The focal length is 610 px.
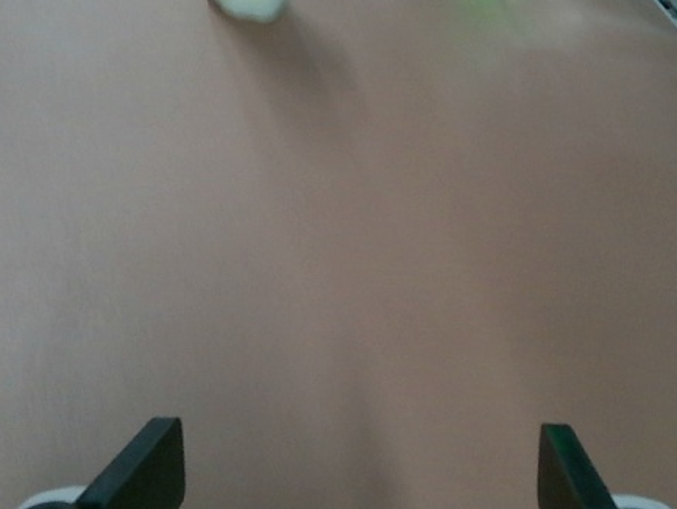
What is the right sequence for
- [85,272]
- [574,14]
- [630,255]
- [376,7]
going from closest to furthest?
[85,272] < [630,255] < [376,7] < [574,14]

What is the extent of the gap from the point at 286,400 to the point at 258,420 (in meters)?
0.019

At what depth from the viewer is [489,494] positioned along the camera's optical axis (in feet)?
1.081

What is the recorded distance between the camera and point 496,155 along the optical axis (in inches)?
20.17

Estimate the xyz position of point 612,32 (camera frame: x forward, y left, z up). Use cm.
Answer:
(73.7, -35.4, 28.8)

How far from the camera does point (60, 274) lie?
1.119ft

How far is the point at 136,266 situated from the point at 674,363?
37.5cm

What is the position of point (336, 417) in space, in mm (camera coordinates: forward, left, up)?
(334, 1, -88)

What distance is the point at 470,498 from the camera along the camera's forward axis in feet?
1.069

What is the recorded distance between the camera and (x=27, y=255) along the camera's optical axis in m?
0.343

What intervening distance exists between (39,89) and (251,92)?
0.143 metres

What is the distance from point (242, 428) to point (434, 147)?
0.922ft

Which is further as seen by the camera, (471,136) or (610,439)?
(471,136)

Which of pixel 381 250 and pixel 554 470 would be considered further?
pixel 381 250

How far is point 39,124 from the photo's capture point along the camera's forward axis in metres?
0.398

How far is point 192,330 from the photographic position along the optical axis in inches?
13.46

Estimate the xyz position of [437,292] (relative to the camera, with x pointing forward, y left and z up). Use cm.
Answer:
(40.4, -6.7, -2.6)

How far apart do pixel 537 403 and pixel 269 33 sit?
14.64 inches

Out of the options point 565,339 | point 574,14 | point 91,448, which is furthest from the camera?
point 574,14

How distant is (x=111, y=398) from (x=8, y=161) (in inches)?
6.48

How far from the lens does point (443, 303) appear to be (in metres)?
0.400

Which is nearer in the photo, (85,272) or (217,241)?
(85,272)

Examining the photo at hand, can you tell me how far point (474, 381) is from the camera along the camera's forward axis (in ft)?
1.214
